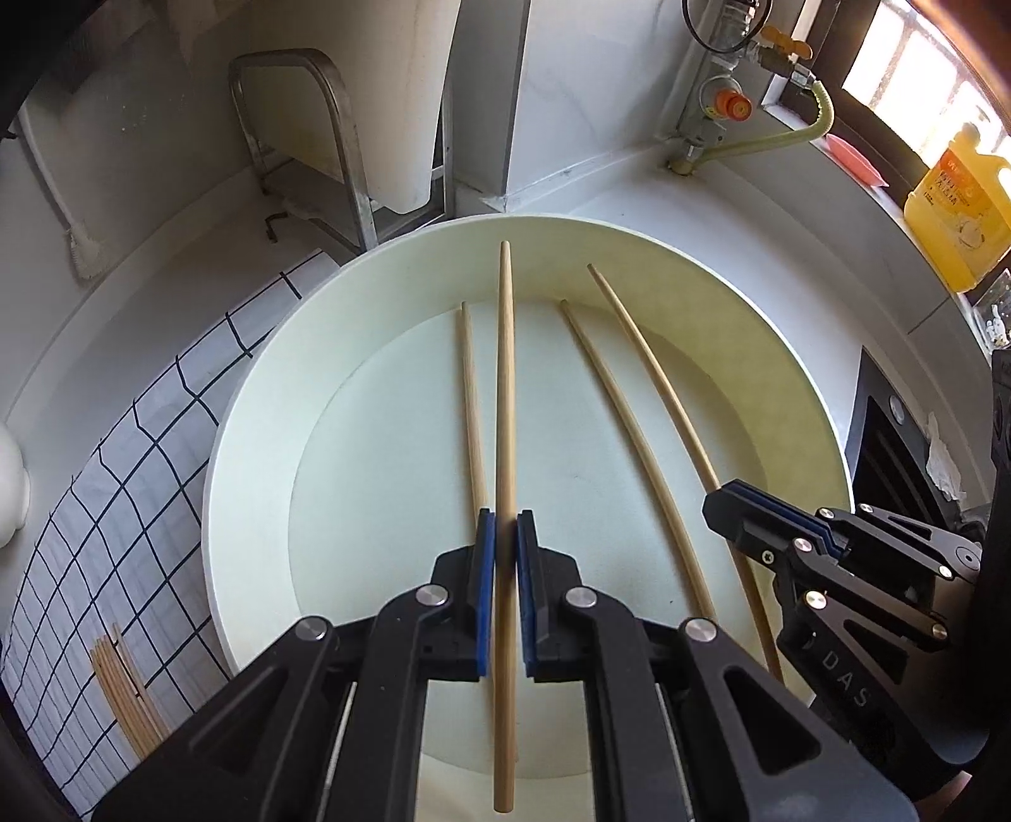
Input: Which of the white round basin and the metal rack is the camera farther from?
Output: The metal rack is deeper.
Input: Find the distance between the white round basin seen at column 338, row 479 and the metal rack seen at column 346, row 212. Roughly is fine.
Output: About 0.21 meters, straight-line.
